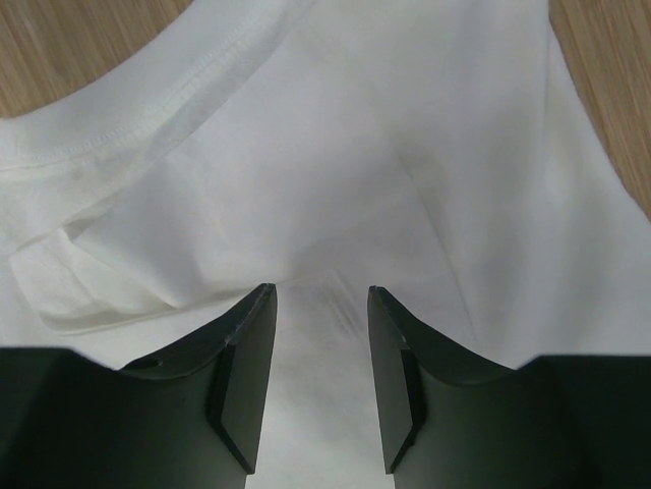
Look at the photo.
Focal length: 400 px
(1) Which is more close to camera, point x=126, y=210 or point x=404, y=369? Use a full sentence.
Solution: Comparing point x=126, y=210 and point x=404, y=369, the smaller distance from the camera belongs to point x=404, y=369.
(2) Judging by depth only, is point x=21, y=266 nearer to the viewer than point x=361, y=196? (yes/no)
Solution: No.
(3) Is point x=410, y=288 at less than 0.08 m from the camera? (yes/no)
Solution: No.
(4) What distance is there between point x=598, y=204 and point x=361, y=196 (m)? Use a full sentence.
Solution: The vector from point x=598, y=204 to point x=361, y=196 has a length of 0.089 m.
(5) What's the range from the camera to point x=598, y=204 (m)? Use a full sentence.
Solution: Measured from the camera, point x=598, y=204 is 0.148 m away.
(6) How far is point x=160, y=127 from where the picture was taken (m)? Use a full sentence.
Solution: Point x=160, y=127 appears at a camera distance of 0.166 m.
